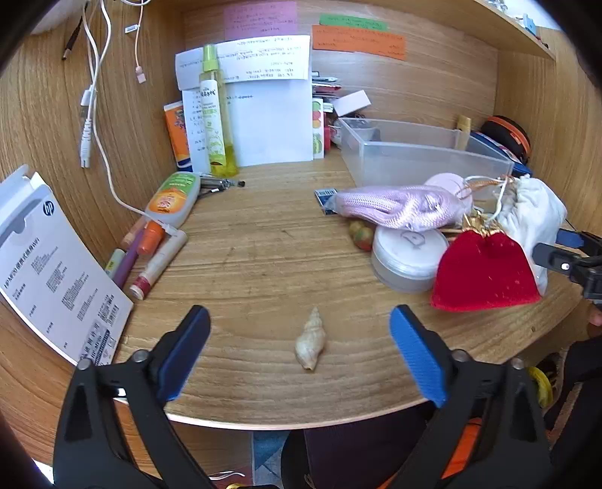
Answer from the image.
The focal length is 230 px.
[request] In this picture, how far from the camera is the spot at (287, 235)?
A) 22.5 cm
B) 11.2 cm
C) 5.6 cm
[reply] A)
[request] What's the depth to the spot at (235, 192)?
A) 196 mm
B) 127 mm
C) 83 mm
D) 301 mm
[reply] D)
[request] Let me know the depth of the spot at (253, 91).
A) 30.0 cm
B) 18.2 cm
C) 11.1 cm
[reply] A)
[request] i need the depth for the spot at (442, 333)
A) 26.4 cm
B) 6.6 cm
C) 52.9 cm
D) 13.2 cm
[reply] D)
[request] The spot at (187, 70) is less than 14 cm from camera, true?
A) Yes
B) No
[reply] B)
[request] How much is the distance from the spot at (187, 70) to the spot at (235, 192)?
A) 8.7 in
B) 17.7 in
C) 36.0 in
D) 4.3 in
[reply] A)
